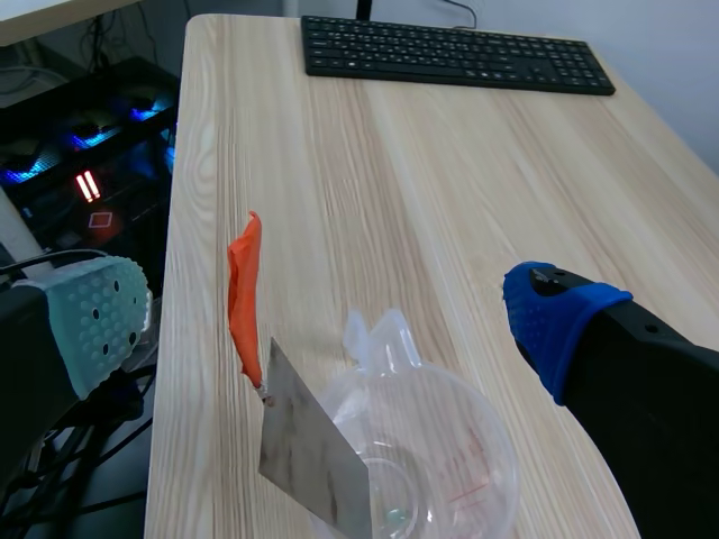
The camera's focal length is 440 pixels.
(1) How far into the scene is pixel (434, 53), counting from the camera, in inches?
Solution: About 21.9 inches
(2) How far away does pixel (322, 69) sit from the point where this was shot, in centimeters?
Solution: About 50.4 centimeters
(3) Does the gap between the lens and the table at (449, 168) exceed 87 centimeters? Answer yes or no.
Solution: No
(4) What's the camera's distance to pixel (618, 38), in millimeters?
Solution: About 648 millimeters
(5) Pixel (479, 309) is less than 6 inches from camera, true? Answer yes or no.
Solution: No
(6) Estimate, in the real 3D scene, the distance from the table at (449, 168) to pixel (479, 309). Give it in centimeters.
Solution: About 16.4 centimeters
